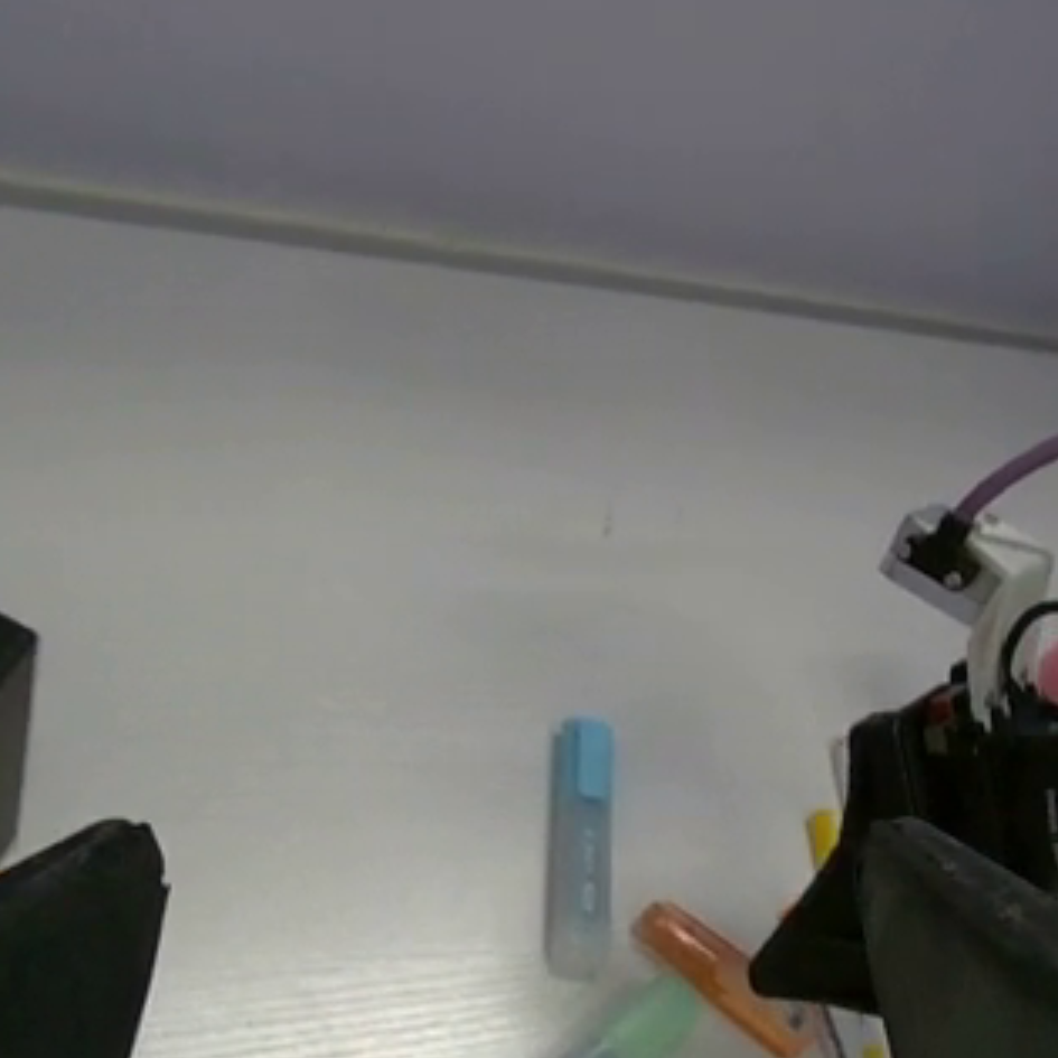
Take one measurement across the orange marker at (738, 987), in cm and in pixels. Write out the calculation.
Physical size ≈ 8.4 cm
Opposite edges: (645, 908), (806, 1045)
Size in the image = √((806 - 645)² + (1045 - 908)²) = 211 px
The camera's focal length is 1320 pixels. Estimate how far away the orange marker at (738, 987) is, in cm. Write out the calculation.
Distance = focal length · physical size / size in the image = 1320 · 8.4 / 211 = 52.5 cm
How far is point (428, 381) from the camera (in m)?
0.678
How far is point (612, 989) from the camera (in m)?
0.522
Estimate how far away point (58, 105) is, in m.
0.646
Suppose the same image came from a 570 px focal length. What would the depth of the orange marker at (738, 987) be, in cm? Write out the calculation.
Distance = focal length · physical size / size in the image = 570 · 8.4 / 211 = 22.7 cm
